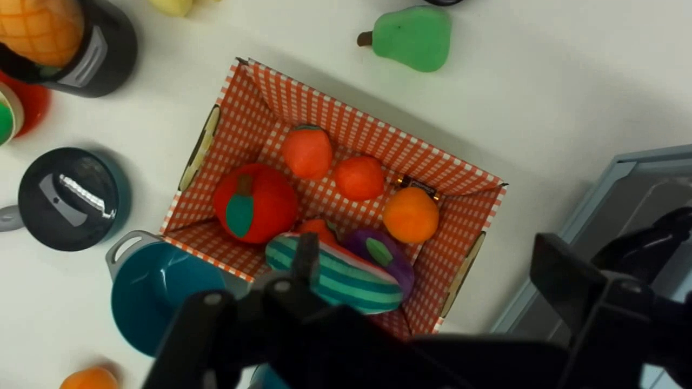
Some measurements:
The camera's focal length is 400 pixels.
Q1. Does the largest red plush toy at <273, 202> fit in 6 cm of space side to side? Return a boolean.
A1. false

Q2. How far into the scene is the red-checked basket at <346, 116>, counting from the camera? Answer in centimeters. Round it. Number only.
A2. 36

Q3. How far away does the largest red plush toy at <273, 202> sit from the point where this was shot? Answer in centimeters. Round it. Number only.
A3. 37

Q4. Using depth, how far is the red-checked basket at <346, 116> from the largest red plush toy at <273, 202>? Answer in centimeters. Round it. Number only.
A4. 10

